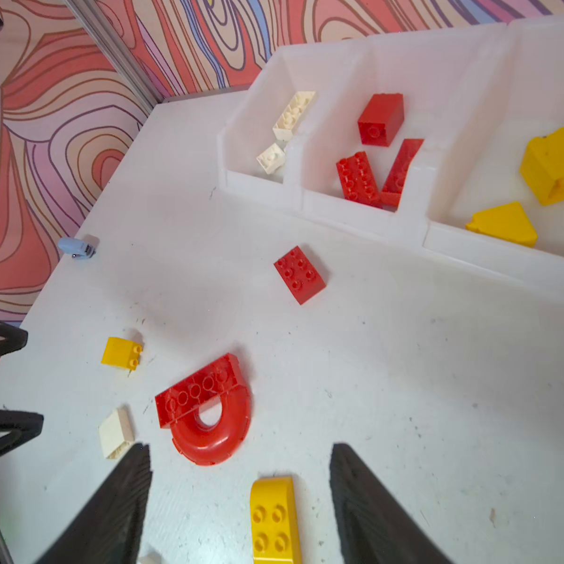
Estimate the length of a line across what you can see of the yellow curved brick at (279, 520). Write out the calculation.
Actual span ≈ 3.6 cm
Opposite edges: (251, 522), (297, 520)
Span in the image = √((297 - 251)² + (522 - 520)²) = 46 px
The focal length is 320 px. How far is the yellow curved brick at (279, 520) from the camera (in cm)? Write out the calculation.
Depth = focal length × actual span / span in the image = 320 × 3.6 / 46 = 25.0 cm
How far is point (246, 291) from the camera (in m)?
0.374
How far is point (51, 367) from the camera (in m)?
0.493
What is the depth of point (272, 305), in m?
0.347
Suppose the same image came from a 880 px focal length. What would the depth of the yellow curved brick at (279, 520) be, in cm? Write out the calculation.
Depth = focal length × actual span / span in the image = 880 × 3.6 / 46 = 68.9 cm
